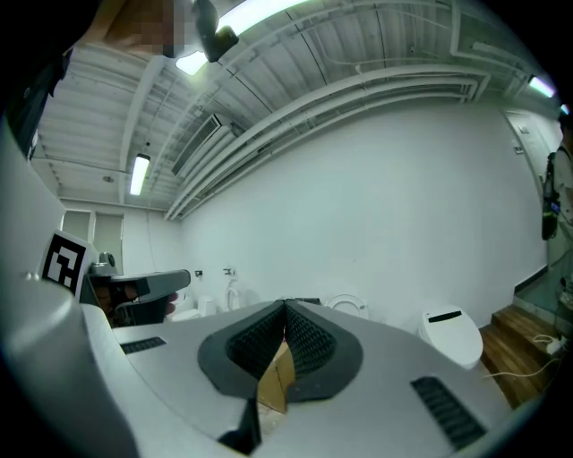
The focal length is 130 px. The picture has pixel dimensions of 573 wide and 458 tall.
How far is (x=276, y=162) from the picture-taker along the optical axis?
5.620 ft

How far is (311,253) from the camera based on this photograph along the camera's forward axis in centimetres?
136.7

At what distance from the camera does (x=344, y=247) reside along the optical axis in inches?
47.55

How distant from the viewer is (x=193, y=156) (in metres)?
1.524

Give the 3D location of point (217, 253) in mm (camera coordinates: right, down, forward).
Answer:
(-1214, 418, 2197)

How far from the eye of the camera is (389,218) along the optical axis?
1.020m

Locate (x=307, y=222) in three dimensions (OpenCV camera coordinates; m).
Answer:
(0.223, -0.080, 1.419)

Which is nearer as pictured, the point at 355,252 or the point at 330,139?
the point at 355,252

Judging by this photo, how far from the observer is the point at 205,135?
49.52 inches

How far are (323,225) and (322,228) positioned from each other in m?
0.029

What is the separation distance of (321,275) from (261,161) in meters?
1.617

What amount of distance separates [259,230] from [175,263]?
271.8 centimetres

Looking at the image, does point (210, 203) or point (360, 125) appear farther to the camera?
point (210, 203)

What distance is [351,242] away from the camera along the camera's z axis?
3.868ft

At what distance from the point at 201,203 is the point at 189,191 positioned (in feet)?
2.034

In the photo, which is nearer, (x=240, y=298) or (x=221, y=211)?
(x=240, y=298)

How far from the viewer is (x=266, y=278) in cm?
162.2

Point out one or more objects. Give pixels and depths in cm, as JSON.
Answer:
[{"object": "toilet", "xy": [348, 306], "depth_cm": 92.5}]
